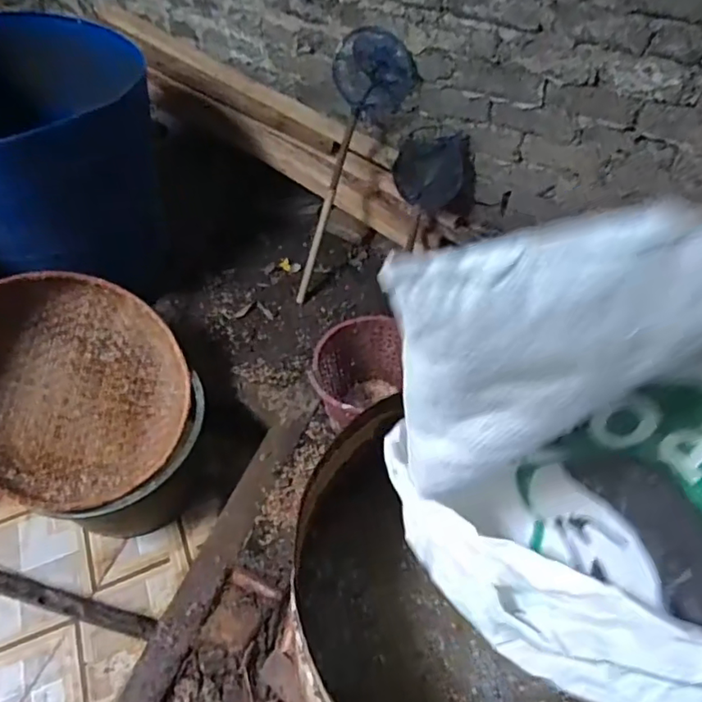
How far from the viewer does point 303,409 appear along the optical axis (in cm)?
160.9

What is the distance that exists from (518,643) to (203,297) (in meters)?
1.458

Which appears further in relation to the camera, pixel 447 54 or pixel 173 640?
pixel 447 54

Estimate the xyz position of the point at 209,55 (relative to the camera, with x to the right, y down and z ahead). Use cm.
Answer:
(-44.4, -92.7, 180.1)

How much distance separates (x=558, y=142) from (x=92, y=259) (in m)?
1.272

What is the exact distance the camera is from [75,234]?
4.727ft

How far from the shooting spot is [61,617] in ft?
4.679

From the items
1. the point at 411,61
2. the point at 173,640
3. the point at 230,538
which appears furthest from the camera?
the point at 411,61

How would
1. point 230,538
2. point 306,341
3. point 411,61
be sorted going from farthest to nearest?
point 306,341 → point 411,61 → point 230,538

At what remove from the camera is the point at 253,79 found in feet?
5.909

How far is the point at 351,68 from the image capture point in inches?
64.17

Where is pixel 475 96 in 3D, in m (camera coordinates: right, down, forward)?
(0.335, -0.687, 1.549)

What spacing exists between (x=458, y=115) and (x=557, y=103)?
10.35 inches

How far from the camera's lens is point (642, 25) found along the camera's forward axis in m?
1.255

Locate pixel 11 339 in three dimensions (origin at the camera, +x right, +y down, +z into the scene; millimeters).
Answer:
(-792, -26, 1341)

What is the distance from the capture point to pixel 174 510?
1563 mm

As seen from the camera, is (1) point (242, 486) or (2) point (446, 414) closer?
(2) point (446, 414)

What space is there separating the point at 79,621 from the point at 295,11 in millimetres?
1685

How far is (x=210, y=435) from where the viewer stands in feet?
5.603

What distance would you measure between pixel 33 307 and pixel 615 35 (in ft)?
4.903

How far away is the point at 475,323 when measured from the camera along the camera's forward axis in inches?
14.05

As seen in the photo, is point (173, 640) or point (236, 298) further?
point (236, 298)

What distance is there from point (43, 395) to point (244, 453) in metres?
0.608
